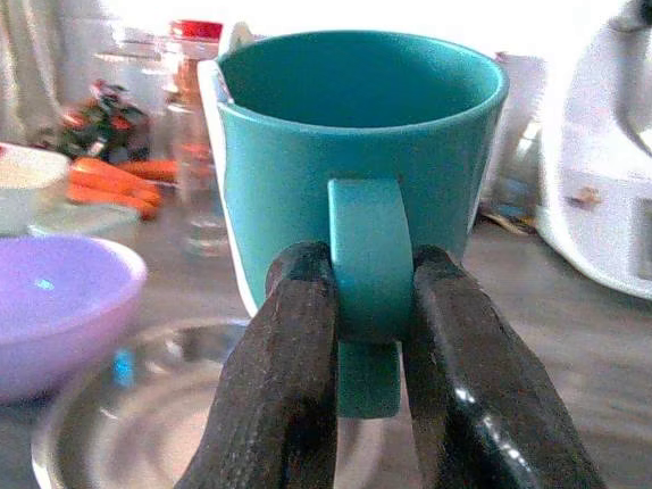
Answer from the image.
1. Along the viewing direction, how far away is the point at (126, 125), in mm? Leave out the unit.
720
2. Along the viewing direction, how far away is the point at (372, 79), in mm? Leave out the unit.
163
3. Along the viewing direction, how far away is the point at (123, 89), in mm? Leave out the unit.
740
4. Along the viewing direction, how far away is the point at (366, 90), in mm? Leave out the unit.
165
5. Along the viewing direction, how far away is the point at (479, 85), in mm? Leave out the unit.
137
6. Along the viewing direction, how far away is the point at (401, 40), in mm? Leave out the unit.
153
